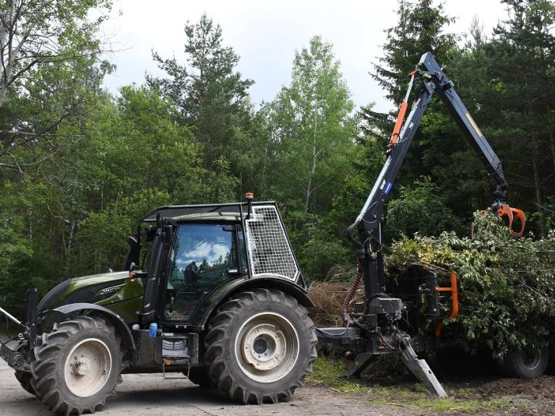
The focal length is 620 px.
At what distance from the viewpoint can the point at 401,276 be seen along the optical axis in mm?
9183

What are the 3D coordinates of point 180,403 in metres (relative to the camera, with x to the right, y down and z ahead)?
(-1.12, 2.26, 7.24)

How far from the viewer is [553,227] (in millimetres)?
17961

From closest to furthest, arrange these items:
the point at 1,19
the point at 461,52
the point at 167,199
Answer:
the point at 1,19 < the point at 461,52 < the point at 167,199

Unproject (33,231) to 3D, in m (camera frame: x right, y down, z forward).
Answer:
(-11.74, 1.15, 30.46)

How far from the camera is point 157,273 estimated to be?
7.06 meters

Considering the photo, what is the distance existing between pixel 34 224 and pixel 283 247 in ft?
84.0

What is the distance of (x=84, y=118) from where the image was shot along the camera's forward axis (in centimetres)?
2134

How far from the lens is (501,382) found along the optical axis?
8.30 m

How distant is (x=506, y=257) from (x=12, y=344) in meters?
6.72

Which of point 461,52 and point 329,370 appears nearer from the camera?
point 329,370

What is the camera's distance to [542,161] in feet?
63.6

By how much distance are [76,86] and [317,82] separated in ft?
50.9

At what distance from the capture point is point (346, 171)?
34542mm

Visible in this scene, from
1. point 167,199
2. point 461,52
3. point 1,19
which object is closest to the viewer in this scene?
point 1,19

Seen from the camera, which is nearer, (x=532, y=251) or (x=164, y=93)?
(x=532, y=251)

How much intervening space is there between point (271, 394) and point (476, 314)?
10.4 ft

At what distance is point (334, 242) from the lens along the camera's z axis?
89.8 feet

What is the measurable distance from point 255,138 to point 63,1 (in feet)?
55.7

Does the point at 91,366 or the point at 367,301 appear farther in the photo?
the point at 367,301

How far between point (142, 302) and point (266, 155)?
2914 centimetres

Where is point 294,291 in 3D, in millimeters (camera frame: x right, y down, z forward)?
(203, 1008, 7482)

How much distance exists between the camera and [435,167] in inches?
904
